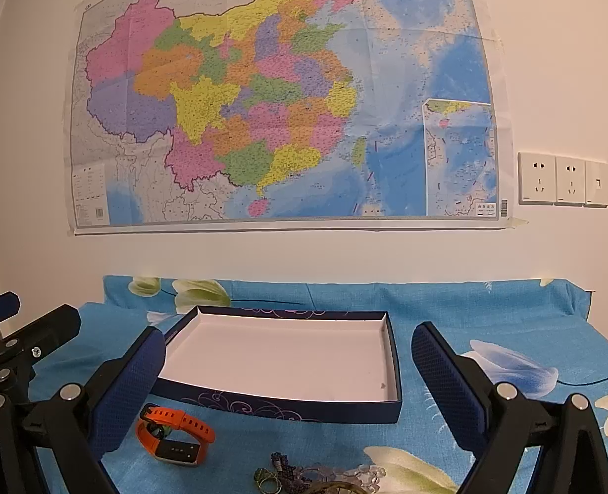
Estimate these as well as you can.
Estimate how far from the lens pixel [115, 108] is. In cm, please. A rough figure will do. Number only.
50
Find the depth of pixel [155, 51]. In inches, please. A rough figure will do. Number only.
18
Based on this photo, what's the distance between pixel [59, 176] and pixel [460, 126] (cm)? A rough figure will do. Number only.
88
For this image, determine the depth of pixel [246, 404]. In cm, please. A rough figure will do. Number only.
27
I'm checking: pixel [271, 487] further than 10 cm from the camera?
yes
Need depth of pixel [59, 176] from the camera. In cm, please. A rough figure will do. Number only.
57
